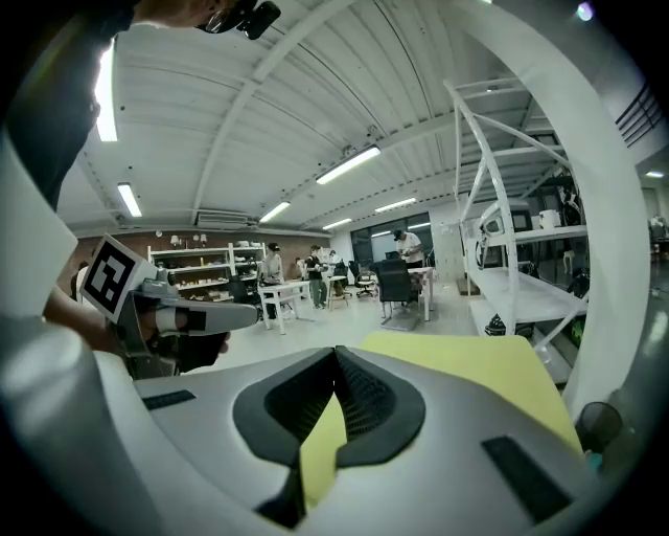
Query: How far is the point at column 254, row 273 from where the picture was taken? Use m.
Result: 4.223 meters
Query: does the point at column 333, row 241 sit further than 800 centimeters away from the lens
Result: No
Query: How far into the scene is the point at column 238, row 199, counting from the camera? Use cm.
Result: 318.6 centimeters
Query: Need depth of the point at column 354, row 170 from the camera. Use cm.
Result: 290.6 centimeters
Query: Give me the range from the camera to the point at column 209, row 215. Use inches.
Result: 123.5 inches
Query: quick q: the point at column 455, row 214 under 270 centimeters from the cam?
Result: No
